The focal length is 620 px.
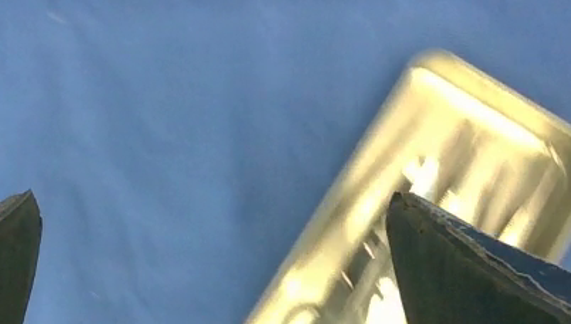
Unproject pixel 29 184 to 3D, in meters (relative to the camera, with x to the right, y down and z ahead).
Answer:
(-0.116, 0.010, 0.266)

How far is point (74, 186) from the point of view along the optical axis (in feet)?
0.877

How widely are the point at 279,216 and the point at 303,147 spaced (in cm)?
3.3

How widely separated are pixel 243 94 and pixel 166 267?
84mm

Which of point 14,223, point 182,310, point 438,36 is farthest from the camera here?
point 438,36

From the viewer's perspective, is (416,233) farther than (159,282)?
No

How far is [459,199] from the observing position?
279mm

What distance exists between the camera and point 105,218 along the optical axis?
0.267 metres

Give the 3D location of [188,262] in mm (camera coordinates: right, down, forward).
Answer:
(-43, 44, 268)

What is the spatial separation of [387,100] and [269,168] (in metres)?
0.062

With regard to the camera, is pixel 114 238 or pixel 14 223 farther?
pixel 114 238

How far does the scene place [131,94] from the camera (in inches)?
10.79

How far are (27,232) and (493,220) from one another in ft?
0.681

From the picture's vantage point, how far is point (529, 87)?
28.8cm

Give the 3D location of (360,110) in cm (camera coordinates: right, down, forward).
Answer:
(3.3, -2.4, 28.1)

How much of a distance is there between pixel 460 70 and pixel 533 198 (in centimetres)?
6.4

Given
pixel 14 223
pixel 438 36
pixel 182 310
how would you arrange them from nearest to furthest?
pixel 14 223, pixel 182 310, pixel 438 36

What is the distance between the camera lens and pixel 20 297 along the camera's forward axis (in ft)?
0.424

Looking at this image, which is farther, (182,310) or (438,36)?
(438,36)

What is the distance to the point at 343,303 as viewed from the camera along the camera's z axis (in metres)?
0.270

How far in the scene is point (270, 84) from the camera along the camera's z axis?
279 millimetres

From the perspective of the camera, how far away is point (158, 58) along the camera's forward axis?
0.277 meters
